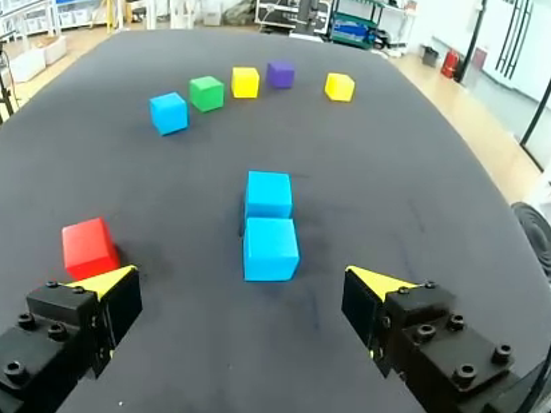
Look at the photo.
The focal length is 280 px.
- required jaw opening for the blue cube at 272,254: 31 millimeters.
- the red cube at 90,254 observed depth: 138 millimeters.
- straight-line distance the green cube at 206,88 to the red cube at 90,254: 223 millimeters.
